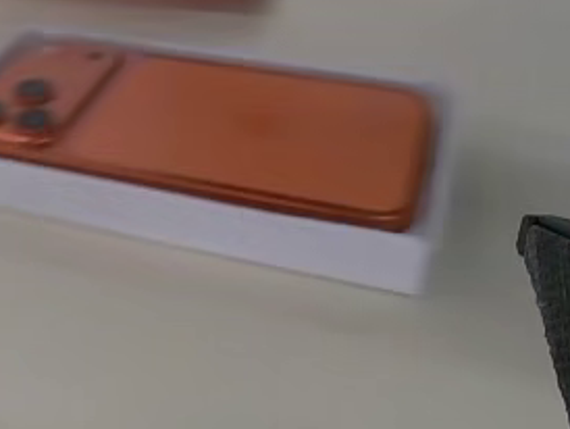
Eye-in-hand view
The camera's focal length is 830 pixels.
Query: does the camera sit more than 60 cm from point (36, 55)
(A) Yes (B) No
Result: B
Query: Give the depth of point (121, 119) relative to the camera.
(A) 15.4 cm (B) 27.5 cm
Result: B
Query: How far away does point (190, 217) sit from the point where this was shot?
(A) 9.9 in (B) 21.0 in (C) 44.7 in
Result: A
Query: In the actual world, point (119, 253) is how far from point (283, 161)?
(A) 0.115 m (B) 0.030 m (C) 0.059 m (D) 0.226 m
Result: C
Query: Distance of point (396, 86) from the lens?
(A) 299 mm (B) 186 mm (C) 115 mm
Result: A
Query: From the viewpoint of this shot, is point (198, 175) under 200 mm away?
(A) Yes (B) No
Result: B
